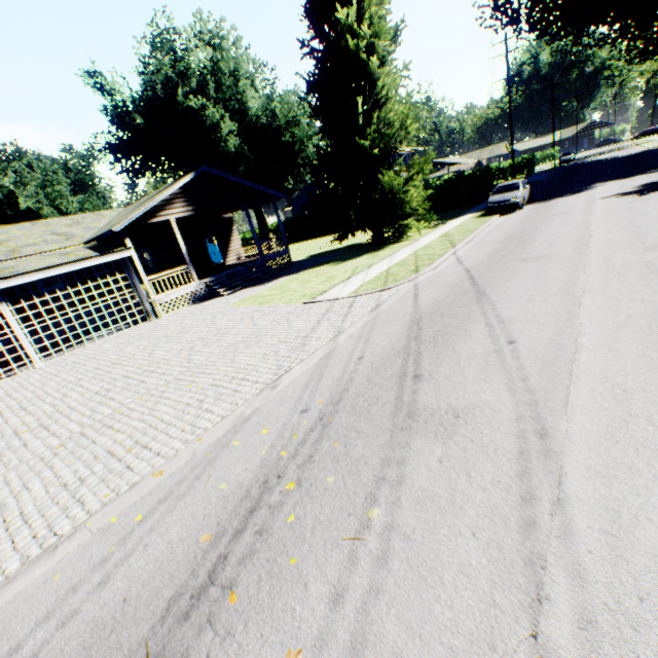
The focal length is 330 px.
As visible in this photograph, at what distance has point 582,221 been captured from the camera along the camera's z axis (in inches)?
503

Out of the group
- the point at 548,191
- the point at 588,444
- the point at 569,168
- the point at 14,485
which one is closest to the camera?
the point at 588,444

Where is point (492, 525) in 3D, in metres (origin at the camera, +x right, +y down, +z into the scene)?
(1.43, 1.72, 2.88)

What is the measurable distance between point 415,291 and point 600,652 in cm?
843

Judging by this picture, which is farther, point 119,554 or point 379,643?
point 119,554

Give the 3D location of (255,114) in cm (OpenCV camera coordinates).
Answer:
(-721, -2101, 3225)

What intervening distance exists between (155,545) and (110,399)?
5.66m

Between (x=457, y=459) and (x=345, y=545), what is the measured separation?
1.51m

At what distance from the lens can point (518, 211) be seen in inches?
769

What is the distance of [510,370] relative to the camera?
16.2 ft

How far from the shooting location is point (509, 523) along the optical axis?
2.86m

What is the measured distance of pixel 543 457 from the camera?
340 cm

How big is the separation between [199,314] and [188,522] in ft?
40.9

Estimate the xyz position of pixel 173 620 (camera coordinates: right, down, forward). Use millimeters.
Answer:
(-1331, 2490, 2811)

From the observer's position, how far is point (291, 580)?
113 inches

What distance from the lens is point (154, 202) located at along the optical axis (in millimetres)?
15750

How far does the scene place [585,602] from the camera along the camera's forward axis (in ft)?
7.36

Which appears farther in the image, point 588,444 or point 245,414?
point 245,414

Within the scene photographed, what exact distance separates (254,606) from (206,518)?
1.28 m

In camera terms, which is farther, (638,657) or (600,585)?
(600,585)

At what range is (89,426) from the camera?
272 inches

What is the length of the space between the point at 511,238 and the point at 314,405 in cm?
1207

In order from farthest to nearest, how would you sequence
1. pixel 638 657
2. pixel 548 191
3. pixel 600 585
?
pixel 548 191 > pixel 600 585 > pixel 638 657
